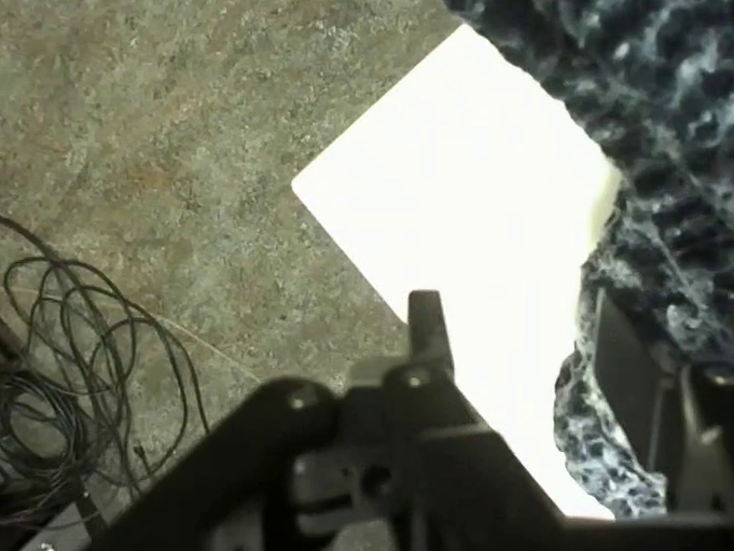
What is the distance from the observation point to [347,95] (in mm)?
1248

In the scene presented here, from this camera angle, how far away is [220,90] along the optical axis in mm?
1322

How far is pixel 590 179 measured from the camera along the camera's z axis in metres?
0.293

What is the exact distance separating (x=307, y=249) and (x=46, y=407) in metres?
0.874

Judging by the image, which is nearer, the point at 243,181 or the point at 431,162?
the point at 431,162

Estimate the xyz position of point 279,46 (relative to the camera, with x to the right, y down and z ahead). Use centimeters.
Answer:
(-13.9, -36.6, 124.9)

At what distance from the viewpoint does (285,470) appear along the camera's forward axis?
0.358 ft

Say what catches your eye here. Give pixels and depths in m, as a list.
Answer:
- table (475, 184): 0.311 m

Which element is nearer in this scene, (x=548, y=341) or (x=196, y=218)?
(x=548, y=341)

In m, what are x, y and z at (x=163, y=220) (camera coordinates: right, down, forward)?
(-0.384, -0.104, 1.489)

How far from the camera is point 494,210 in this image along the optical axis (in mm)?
313

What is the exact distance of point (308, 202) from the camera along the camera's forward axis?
0.343 meters

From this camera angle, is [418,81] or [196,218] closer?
[418,81]

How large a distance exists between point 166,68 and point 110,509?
1135 mm

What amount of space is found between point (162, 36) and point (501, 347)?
1.148 m

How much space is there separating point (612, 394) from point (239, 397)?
4.919 ft

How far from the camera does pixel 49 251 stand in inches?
64.81

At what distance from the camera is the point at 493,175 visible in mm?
307
